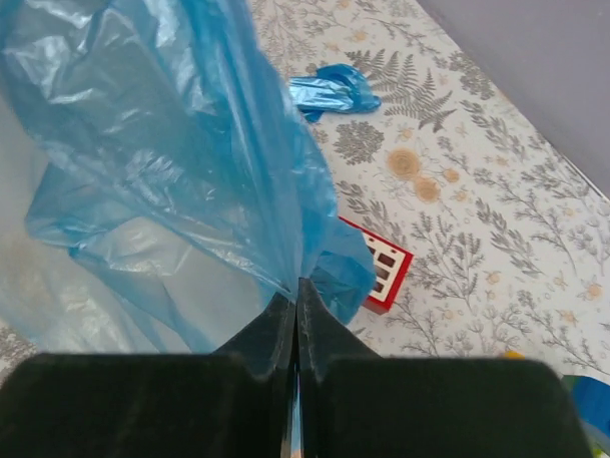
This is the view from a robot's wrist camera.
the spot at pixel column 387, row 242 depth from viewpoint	39.5 cm
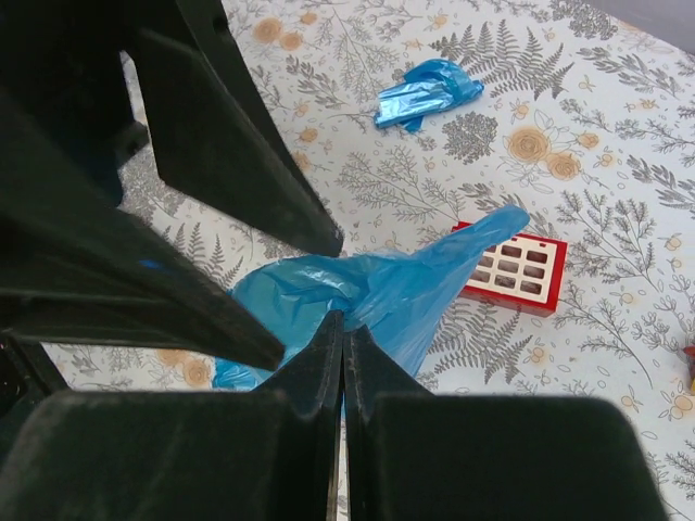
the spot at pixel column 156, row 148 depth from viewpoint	15.3 cm
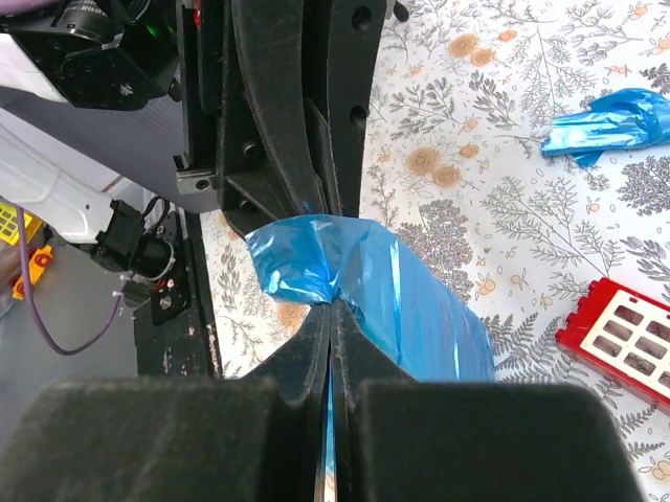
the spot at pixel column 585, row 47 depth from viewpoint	45.0 cm
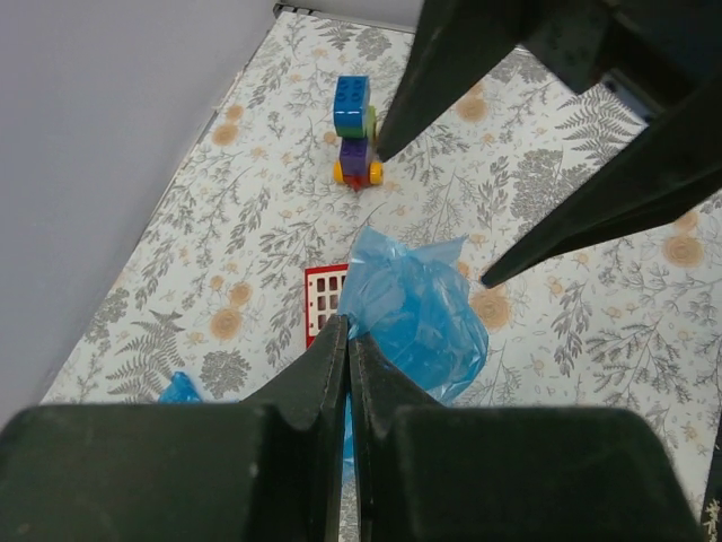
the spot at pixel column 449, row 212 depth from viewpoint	54.8 cm
